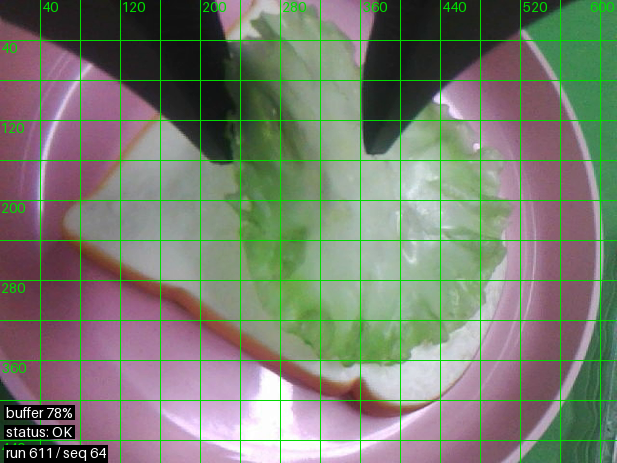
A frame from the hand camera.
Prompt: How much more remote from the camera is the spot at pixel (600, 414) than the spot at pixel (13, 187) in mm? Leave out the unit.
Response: 62

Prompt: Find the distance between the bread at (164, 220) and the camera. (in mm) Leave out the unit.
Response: 152

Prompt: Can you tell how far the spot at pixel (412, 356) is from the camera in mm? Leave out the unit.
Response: 161

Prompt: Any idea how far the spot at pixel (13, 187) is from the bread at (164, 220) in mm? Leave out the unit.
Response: 45

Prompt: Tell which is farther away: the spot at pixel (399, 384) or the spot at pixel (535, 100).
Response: spot at pixel (535, 100)

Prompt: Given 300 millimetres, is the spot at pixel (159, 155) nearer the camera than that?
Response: yes

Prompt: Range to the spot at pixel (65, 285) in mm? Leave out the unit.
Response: 148

